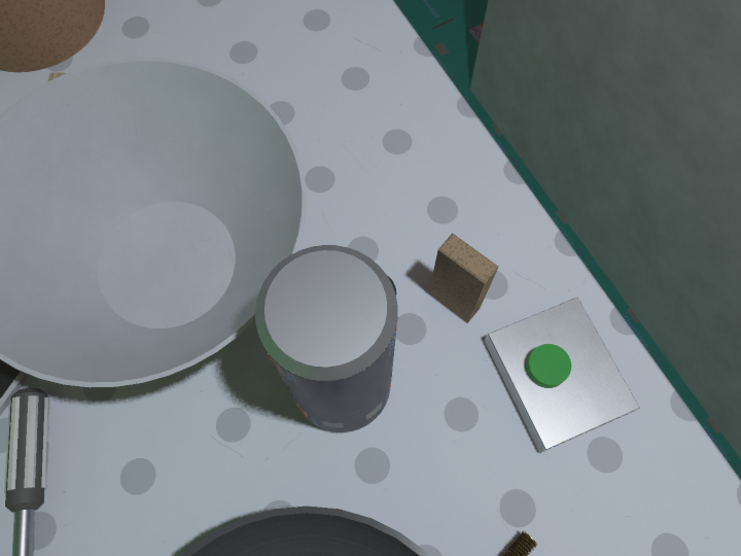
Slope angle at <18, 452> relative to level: 8 deg
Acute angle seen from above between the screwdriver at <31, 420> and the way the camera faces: 7 deg
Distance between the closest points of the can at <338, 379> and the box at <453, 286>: 0.045 metres
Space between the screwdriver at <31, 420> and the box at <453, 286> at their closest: 0.214 metres
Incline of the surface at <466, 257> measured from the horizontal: 0 deg
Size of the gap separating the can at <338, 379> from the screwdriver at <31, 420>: 0.130 metres
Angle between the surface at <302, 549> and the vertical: 49 deg
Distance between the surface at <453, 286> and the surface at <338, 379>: 0.130 metres
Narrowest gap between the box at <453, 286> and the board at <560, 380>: 0.013 metres
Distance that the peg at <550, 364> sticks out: 0.008 metres
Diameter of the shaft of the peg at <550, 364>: 0.022 metres
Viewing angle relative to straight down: 21 deg
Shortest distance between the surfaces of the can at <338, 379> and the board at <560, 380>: 0.057 metres
